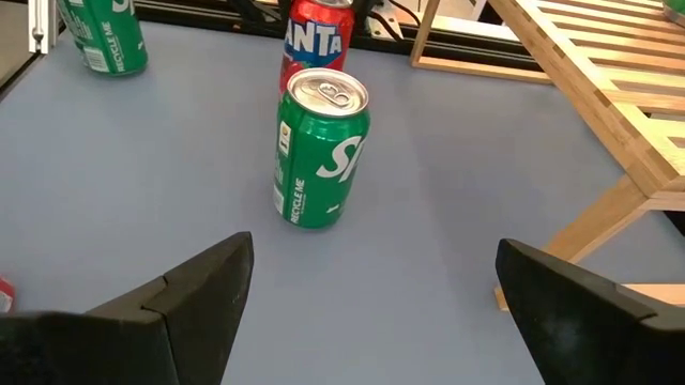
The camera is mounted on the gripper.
[request] gripper to the green soda can @ (324, 119) move?? left right up down fwd back
Give it in mm.
[reply] left by 24, up by 23 and forward by 127
[request] Does the red can @ (322, 17) lie closer than 600mm to the tips of the claw? Reply YES or NO.
[reply] YES
